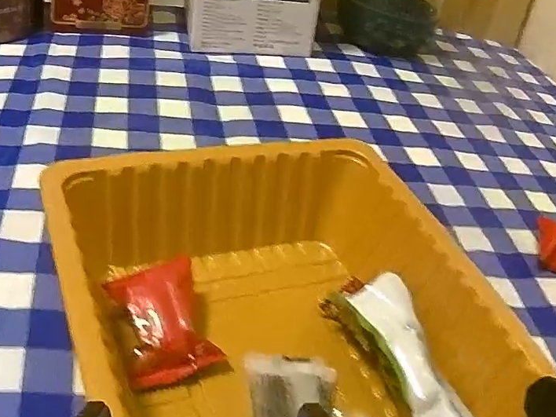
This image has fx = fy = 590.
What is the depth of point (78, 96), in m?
0.498
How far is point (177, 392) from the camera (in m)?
0.300
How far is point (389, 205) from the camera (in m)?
0.347
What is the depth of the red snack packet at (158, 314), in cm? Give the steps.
True size ≈ 6.0 cm
Edges: (142, 271), (182, 379)
Size in the image = √((182 - 142)² + (379 - 271)²) = 115 px
Distance from the camera = focal length · true size / size in the image = 590 · 6.0 / 115 = 30.8 cm
